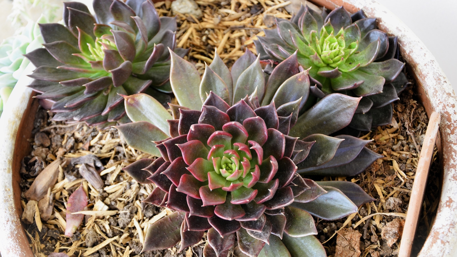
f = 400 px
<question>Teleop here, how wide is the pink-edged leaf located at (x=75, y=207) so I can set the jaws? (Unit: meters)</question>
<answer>0.013 meters.</answer>
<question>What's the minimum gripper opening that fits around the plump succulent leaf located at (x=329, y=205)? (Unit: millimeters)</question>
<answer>19 millimeters.</answer>
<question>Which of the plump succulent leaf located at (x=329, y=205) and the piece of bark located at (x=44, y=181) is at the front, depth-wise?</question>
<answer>The plump succulent leaf.</answer>
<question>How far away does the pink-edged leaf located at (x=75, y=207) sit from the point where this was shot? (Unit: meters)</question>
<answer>0.288 meters.</answer>
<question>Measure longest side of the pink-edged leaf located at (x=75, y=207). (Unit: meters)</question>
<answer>0.037 meters.</answer>
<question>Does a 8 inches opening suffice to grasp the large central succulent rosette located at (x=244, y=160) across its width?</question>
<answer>Yes.</answer>
